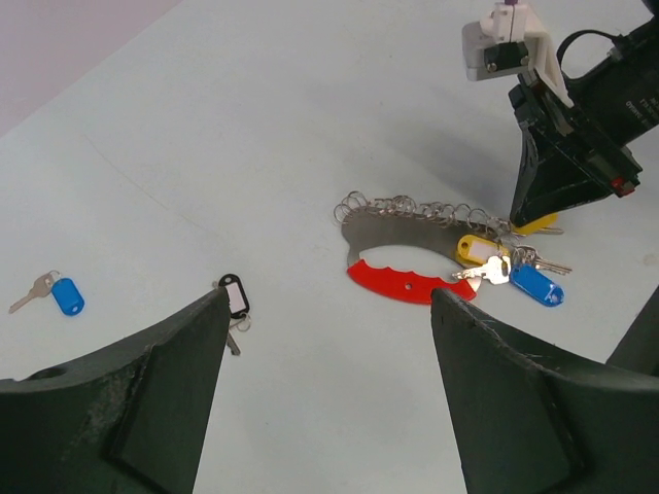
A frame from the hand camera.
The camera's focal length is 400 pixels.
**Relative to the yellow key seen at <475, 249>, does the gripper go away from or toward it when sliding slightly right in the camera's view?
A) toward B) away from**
A

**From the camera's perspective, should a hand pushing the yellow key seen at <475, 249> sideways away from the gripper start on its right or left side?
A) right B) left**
B

